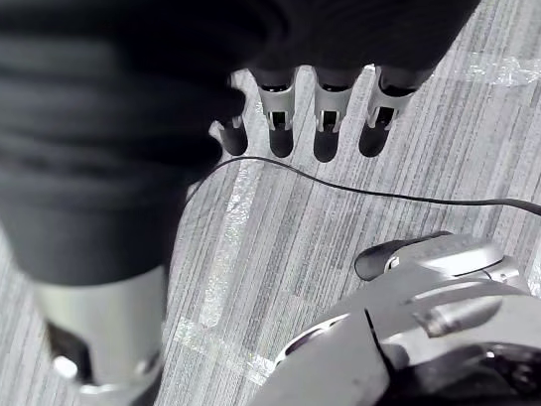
distance from camera to the surface at (350,370)? Tell me briefly. Answer: It's 0.12 meters away.
Can you estimate how far the surface at (289,393) is from the surface at (512,22)? Tell me briefly. Answer: Somewhere around 0.73 meters.
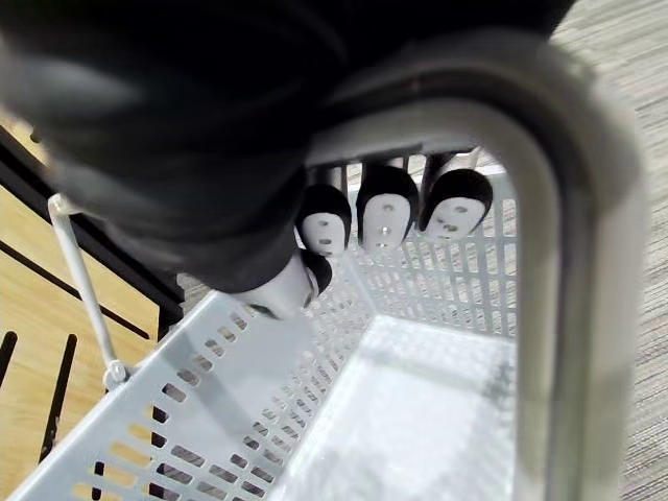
distance from camera to the surface at (253,454)? Tell me briefly. Answer: It's 0.28 meters away.
Can you estimate how far the surface at (263,467) is from the surface at (530,451)? Tell me briefly. Answer: Somewhere around 0.29 meters.
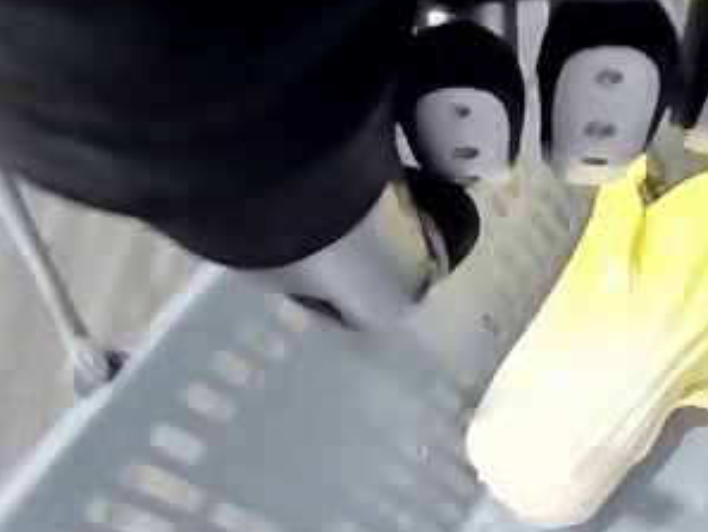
distance from camera to the surface at (442,165)? Tell me briefly. Answer: It's 0.11 meters away.
Can you estimate how far the surface at (451,239) is from the surface at (292,196)? Tell me briefly. Answer: Somewhere around 0.05 meters.
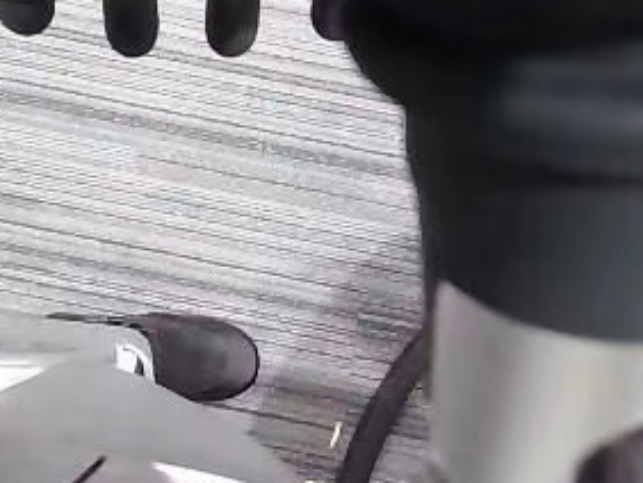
distance from camera to the surface at (28,7)? Tell me briefly. Answer: It's 0.16 meters away.
Can you estimate how far the surface at (324,283) is from the surface at (192,254)? Tell me briefly. Answer: Somewhere around 0.11 meters.
